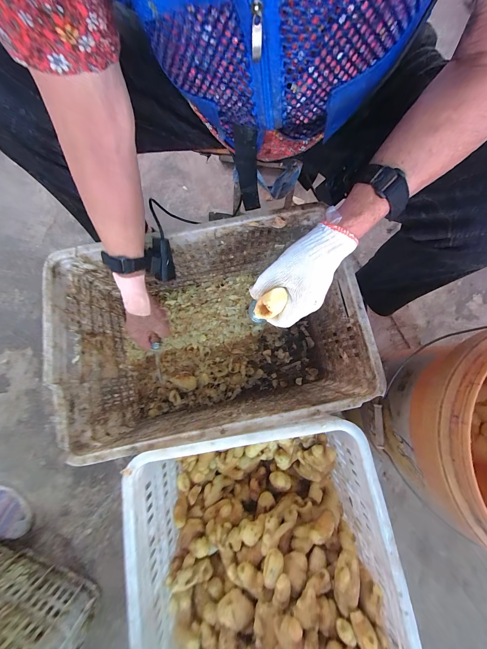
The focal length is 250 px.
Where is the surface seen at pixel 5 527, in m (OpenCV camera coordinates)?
(-0.557, 0.475, 0.575)

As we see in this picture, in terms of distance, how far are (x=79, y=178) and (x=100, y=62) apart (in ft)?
0.411

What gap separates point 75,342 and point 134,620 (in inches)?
16.63

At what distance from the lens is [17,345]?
69.6cm

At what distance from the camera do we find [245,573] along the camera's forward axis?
1.359 feet

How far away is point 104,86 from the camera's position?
22.8 cm

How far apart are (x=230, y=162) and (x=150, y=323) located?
0.615m

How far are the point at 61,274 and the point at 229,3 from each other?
0.440m

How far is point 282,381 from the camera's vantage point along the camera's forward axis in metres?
0.637

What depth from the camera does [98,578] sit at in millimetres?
590

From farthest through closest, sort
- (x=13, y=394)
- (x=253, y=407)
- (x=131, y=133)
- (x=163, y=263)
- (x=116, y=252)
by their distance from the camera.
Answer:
(x=13, y=394)
(x=253, y=407)
(x=163, y=263)
(x=116, y=252)
(x=131, y=133)

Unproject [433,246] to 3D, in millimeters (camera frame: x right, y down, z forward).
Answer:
(244, -101, 315)

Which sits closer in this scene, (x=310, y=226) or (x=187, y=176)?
(x=310, y=226)

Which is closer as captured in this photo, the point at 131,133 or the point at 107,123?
the point at 107,123

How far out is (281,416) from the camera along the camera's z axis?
1.238 ft

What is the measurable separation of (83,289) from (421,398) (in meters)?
0.625

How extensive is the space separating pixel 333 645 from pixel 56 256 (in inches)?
29.80

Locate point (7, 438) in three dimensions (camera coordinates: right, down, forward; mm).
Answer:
(-610, 295, 635)

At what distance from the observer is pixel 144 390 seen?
0.639m

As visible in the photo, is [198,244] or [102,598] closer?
[198,244]

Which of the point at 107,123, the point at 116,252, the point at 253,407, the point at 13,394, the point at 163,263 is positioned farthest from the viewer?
the point at 13,394

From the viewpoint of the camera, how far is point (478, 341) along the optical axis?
0.327 meters

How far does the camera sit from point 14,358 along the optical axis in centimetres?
68.6
